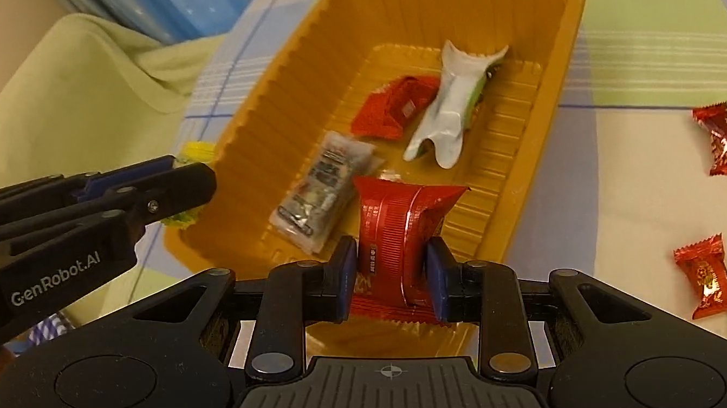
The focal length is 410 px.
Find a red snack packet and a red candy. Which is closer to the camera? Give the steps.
Red snack packet: pixel (400, 235), depth ≈ 13.7 cm
Red candy: pixel (395, 113), depth ≈ 28.6 cm
Compare the depths: 13.7 < 28.6
Closer to the camera: red snack packet
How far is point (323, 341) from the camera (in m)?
0.16
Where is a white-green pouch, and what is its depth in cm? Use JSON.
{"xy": [449, 111], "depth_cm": 26.6}
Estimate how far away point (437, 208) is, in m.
0.14
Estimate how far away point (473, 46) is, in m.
0.32
